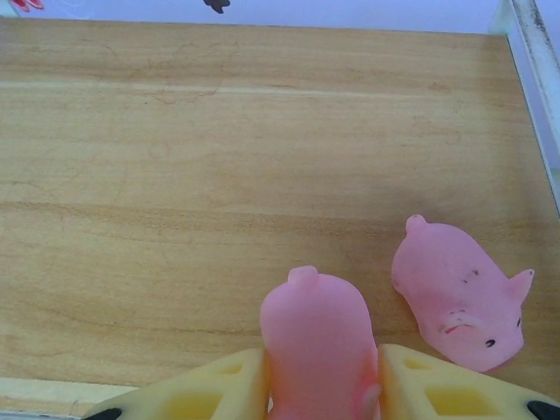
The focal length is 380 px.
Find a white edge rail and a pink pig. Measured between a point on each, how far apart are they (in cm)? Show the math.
White edge rail: pixel (519, 14), depth ≈ 17.8 cm
Pink pig: pixel (464, 303), depth ≈ 10.7 cm
Gap across the image ≈ 13.1 cm
Depth gap = 17.8 − 10.7 = 7.1 cm
Straight-line distance = √(gap across the image² + depth gap²) = √(13.1² + 7.1²) = 14.9 cm
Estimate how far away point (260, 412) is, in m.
0.081
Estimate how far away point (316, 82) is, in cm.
18.9
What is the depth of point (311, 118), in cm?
17.7
